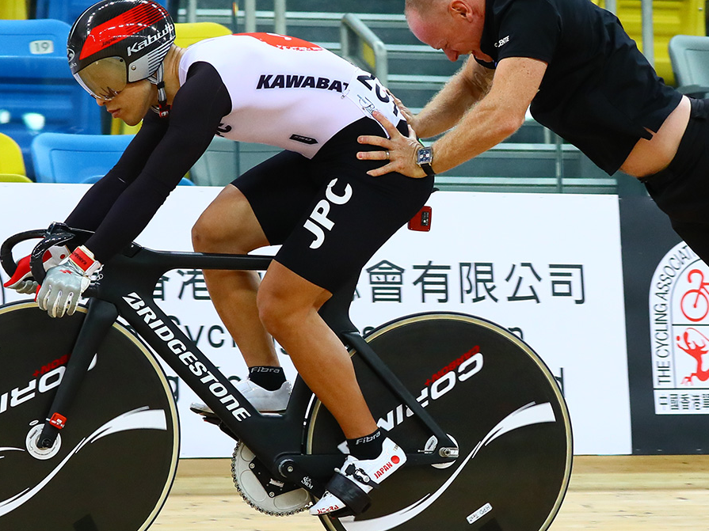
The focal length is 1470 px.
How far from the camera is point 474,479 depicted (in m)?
3.90

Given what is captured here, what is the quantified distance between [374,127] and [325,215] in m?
0.26

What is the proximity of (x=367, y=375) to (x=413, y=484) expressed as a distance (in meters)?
0.31

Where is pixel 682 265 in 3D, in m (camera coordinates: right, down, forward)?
(1.41, 0.00, 6.27)

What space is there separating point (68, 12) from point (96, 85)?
2.78 metres

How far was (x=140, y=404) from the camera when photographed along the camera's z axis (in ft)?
12.5

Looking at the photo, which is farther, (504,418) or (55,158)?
(55,158)

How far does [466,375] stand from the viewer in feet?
12.9

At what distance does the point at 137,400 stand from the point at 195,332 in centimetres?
230

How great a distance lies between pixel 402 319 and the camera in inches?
155

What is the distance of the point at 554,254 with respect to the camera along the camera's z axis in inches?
247

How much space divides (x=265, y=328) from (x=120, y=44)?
30.3 inches

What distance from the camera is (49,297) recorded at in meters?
3.52

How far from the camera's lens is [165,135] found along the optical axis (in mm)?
3462

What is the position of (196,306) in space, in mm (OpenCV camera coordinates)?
(-642, 169, 6090)

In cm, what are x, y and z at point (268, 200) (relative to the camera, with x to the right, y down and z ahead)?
(-22, -17, 388)

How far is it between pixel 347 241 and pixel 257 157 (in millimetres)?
2576

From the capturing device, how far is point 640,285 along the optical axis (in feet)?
20.6

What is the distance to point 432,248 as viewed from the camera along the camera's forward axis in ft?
20.3

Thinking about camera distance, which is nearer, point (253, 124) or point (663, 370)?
point (253, 124)

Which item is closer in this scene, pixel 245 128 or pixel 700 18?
pixel 245 128
